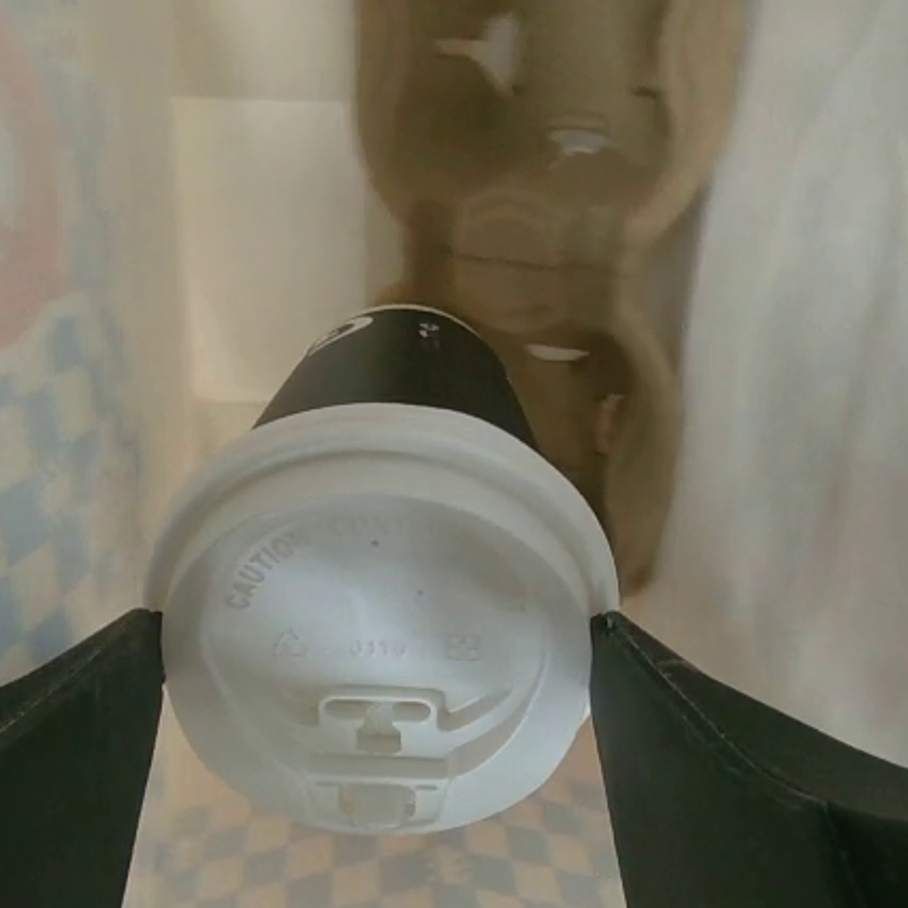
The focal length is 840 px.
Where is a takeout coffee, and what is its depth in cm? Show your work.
Position in the image: (378, 619)
Edge pixels: (260, 420), (504, 806)
Size in pixels = sqrt((504 - 260)^2 + (806 - 420)^2) = 457 px
Actual size: about 8.5 cm
Depth = focal length * actual size / size in pixels = 840 * 8.5 / 457 = 15.6 cm
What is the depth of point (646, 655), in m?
0.117
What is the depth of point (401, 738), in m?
0.154
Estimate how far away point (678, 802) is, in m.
0.098
